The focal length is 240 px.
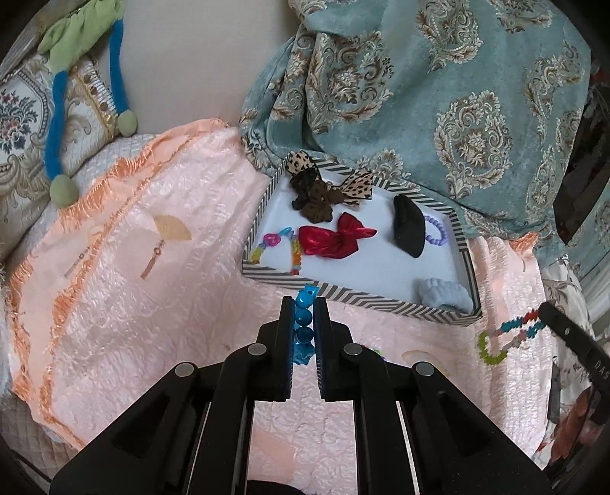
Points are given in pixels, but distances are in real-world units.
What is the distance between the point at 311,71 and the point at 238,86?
189 mm

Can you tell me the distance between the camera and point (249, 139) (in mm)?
384

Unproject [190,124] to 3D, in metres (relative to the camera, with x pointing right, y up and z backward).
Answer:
(-0.248, 0.278, -0.428)

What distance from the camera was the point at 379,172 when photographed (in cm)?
40.7

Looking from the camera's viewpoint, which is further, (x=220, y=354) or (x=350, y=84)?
(x=350, y=84)

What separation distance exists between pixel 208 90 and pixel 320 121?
0.277 meters

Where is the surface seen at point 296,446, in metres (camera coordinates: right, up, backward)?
(-0.005, -0.178, -0.157)

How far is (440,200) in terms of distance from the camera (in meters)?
0.418

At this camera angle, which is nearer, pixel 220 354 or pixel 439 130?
pixel 220 354

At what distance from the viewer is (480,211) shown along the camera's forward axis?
0.426 meters

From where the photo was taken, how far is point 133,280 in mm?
223

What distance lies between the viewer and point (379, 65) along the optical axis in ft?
1.032

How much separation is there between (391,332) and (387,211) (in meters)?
0.208

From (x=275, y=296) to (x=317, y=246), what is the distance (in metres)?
0.080

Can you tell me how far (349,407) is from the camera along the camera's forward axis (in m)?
0.189

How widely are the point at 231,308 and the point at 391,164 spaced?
1.226ft

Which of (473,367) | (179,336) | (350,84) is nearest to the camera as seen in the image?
(179,336)

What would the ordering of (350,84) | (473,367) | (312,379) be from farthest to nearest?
(350,84), (473,367), (312,379)

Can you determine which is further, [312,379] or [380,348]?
[380,348]

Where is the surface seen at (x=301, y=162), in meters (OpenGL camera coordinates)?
(-0.001, 0.134, -0.342)

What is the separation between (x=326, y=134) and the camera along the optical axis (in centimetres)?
40.3

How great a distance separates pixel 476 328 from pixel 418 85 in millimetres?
430

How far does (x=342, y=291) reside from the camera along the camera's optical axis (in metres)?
0.240
